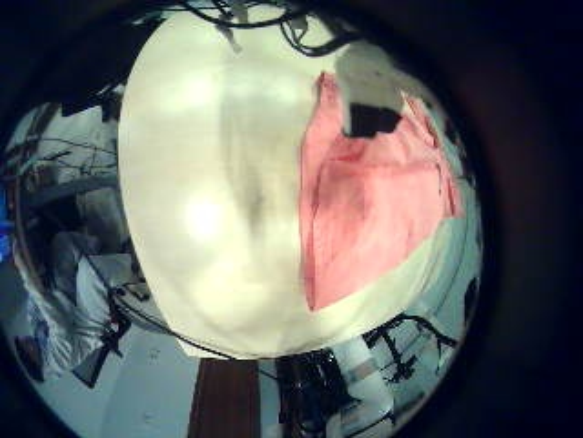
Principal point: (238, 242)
the depth at the spot at pixel [270, 252] (inches)? Round it.

Maybe 5 in.

What distance is the spot at pixel [122, 280] from the camera at (inches)? Round it.

Somewhere near 25 in.

dist the spot at pixel [285, 347] to the spot at pixel [234, 161] (inches)? Round it.

They're about 12 in apart.

Can you see whether the spot at pixel [146, 298] or the spot at pixel [296, 302] is farther from the camera?

the spot at pixel [146, 298]

Report the depth value at the spot at pixel [234, 161]. Report lengths in inches. Round it.

4 in.

Along the viewing direction, how far away is the spot at pixel [139, 135] (inches)? Round it.

Roughly 3 in.

In this picture, how far from the camera is the spot at pixel [285, 347] (inches)? Round it.

Somewhere near 9 in.

